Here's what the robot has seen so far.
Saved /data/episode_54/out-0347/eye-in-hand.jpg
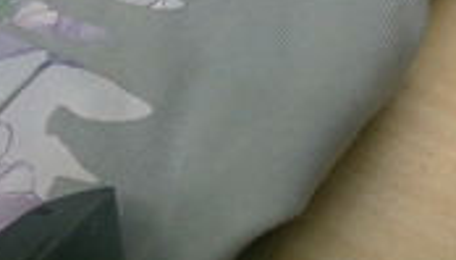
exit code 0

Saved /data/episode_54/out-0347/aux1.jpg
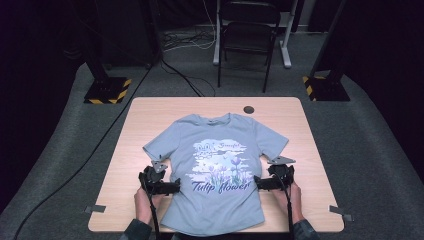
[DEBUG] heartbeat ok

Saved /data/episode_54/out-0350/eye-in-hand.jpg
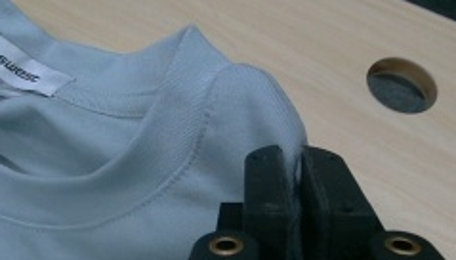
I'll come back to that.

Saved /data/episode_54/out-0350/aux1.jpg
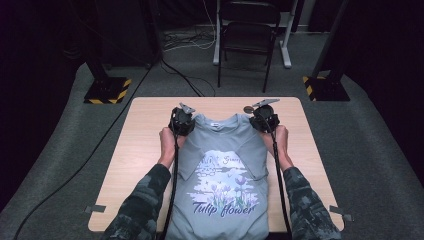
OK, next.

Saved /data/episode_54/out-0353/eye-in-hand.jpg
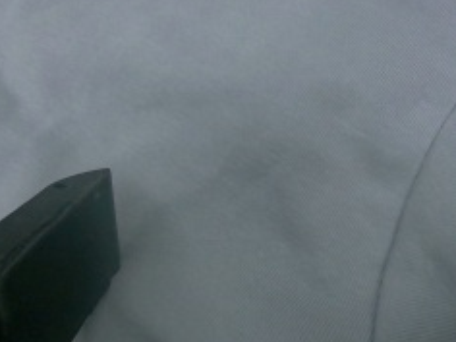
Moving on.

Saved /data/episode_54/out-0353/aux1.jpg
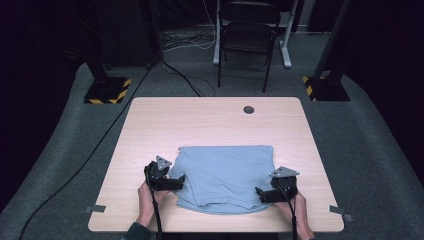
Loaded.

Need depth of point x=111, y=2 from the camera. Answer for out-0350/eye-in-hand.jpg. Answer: 32.0 cm
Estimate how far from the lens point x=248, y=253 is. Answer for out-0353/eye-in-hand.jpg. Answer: 9.3 cm
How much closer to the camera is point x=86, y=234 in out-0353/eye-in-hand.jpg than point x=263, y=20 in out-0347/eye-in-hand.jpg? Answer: 2.1 cm
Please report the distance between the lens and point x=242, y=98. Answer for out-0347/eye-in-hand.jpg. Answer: 9.4 cm
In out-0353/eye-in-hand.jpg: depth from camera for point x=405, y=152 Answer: 9.3 cm
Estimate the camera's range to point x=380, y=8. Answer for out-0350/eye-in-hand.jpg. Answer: 32.8 cm
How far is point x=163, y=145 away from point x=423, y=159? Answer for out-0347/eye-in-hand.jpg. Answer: 4.8 cm
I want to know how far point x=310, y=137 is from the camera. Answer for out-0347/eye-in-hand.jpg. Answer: 8.7 cm
